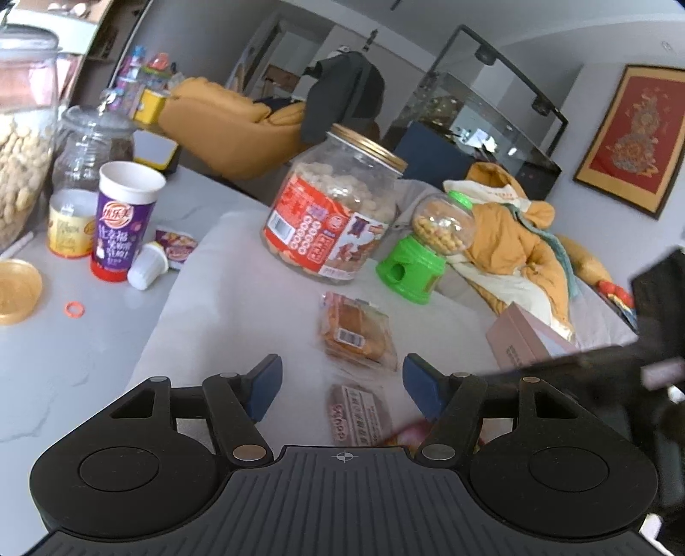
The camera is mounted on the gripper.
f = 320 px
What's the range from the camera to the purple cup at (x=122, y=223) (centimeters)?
27.6
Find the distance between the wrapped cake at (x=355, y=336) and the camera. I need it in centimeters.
22.5
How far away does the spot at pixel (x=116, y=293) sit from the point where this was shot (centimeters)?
29.8
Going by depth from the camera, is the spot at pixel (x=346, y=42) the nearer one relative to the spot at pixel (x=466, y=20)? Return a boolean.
False
